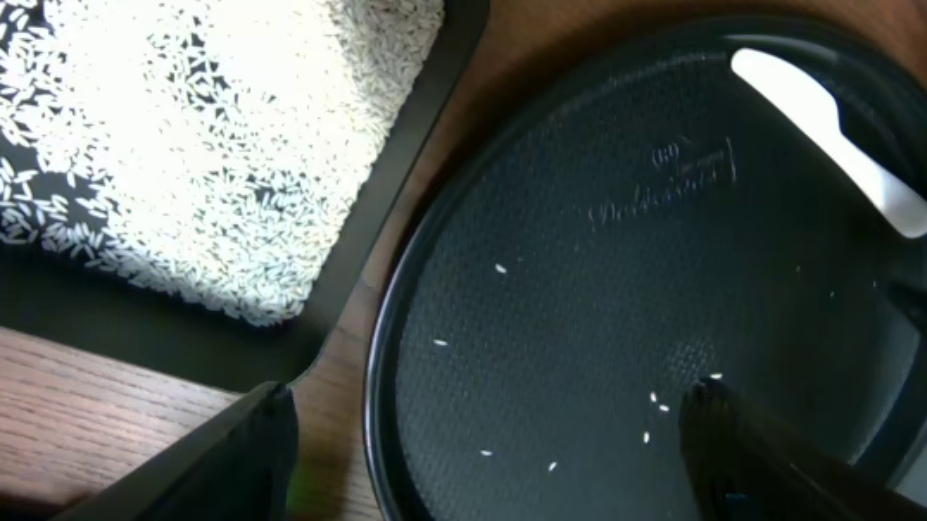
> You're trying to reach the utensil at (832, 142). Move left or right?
Right
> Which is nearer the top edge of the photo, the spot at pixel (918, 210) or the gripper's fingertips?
The spot at pixel (918, 210)
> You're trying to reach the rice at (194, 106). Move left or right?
Left
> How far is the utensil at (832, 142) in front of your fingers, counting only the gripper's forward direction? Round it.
About 0.21 m
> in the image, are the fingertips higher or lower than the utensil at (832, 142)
Lower
